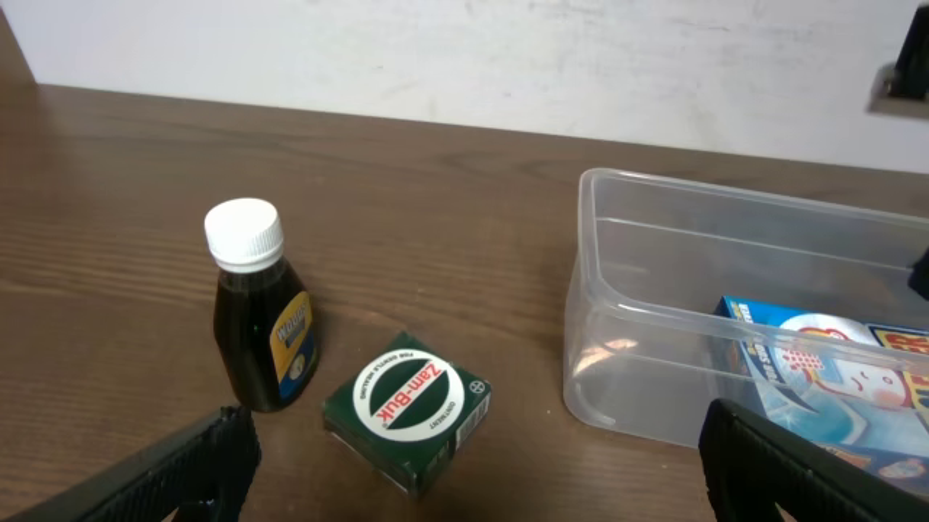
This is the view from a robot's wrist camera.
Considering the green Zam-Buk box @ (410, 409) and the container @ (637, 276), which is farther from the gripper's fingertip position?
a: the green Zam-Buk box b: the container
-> b: the container
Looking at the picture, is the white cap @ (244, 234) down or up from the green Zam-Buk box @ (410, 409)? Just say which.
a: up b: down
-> a: up
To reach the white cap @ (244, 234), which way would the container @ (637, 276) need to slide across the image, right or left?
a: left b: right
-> a: left
